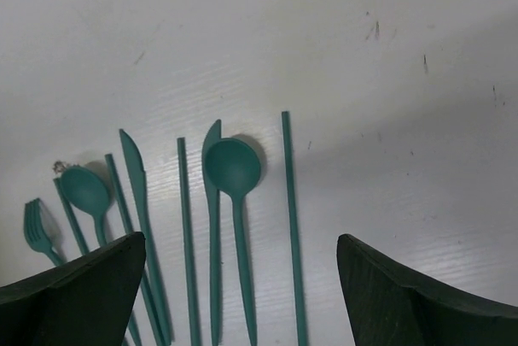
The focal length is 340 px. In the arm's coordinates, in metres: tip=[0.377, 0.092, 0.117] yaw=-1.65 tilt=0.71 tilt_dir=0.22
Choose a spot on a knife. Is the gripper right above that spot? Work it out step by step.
Knife: at (213, 136)
Where the gripper would land: (281, 197)
Error right in the picture: about -0.051 m
Error up in the picture: about 0.045 m
Picture right, in the arm's axes = (cos(yaw), sin(yaw)) = (cos(-1.65), sin(-1.65)) = (-0.079, -0.997)
Picture up, in the arm's axes = (-sin(yaw), cos(yaw)) = (0.997, -0.079)
Move = error right * picture right + error up * picture up = -0.051 * (-0.079, -0.997) + 0.045 * (0.997, -0.079) = (0.049, 0.047) m
New position = tip + move = (0.377, 0.092) + (0.049, 0.047) = (0.426, 0.139) m
Length of the move = sqrt(0.049^2 + 0.047^2) = 0.068 m
Lined up (within 0.02 m)? 0.068 >= 0.02, so no
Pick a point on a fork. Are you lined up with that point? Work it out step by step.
Fork: at (37, 238)
Where the gripper would land: (281, 197)
Error right in the picture: about -0.215 m
Error up in the picture: about -0.044 m
Picture right, in the arm's axes = (cos(yaw), sin(yaw)) = (cos(-1.65), sin(-1.65)) = (-0.079, -0.997)
Picture up, in the arm's axes = (-sin(yaw), cos(yaw)) = (0.997, -0.079)
Move = error right * picture right + error up * picture up = -0.215 * (-0.079, -0.997) + (-0.044) * (0.997, -0.079) = (-0.027, 0.218) m
New position = tip + move = (0.377, 0.092) + (-0.027, 0.218) = (0.350, 0.310) m
Length of the move = sqrt((-0.027)^2 + 0.218^2) = 0.220 m
Lined up (within 0.02 m)? 0.220 >= 0.02, so no
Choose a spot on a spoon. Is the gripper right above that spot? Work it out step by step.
Spoon: at (86, 191)
Where the gripper would land: (281, 197)
Error right in the picture: about -0.159 m
Error up in the picture: about 0.000 m
Picture right, in the arm's axes = (cos(yaw), sin(yaw)) = (cos(-1.65), sin(-1.65)) = (-0.079, -0.997)
Picture up, in the arm's axes = (-sin(yaw), cos(yaw)) = (0.997, -0.079)
Move = error right * picture right + error up * picture up = -0.159 * (-0.079, -0.997) + 0.000 * (0.997, -0.079) = (0.013, 0.159) m
New position = tip + move = (0.377, 0.092) + (0.013, 0.159) = (0.390, 0.251) m
Length of the move = sqrt(0.013^2 + 0.159^2) = 0.160 m
Lined up (within 0.02 m)? 0.160 >= 0.02, so no
